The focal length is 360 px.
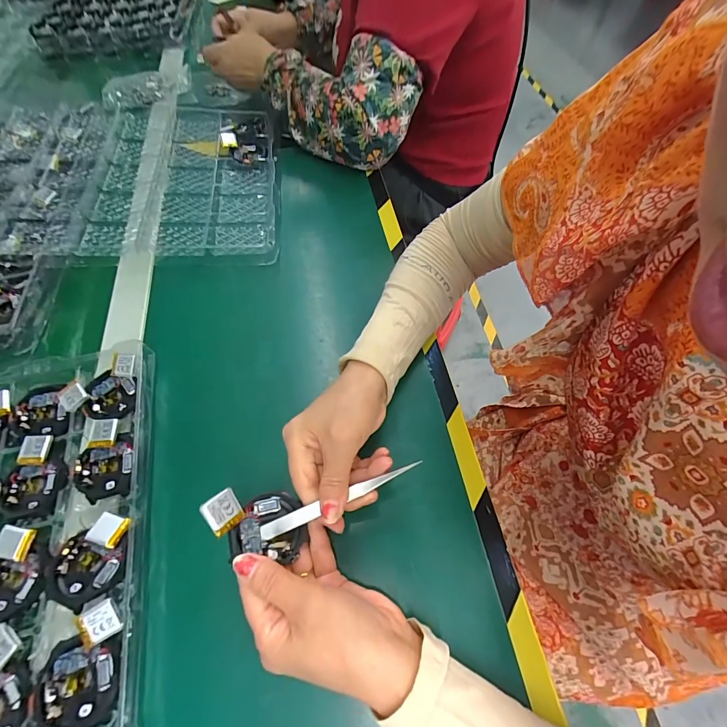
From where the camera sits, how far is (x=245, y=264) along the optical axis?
41.7cm

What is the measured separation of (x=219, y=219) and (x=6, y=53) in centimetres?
67.6

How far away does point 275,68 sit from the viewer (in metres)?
0.471

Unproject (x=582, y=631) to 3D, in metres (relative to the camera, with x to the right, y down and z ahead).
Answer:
(0.228, 0.279, 0.378)

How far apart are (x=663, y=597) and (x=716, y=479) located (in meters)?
0.069

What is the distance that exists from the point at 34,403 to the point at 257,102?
0.465m

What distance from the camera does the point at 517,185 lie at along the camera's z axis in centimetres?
27.5

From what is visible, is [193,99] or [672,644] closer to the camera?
[672,644]

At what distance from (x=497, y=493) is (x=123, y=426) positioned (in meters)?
0.403

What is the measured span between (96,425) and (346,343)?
22.8cm

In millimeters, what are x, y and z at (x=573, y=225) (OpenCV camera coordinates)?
(120, -79, 208)

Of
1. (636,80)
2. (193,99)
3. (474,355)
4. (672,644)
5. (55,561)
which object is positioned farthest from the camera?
(474,355)

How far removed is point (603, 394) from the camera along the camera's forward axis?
24.1 cm

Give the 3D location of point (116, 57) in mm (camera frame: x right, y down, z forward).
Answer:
(-444, -551, 654)

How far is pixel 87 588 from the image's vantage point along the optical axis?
0.837 feet

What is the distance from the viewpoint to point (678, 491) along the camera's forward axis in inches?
8.11

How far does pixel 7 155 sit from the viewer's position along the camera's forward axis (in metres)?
0.471

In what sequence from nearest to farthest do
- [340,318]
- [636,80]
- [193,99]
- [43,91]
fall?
[636,80] → [340,318] → [193,99] → [43,91]

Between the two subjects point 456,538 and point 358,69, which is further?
point 358,69

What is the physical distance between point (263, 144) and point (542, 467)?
1.792ft

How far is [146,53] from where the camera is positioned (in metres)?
0.651

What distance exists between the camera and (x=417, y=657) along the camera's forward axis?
0.671 ft

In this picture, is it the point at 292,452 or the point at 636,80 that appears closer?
the point at 636,80
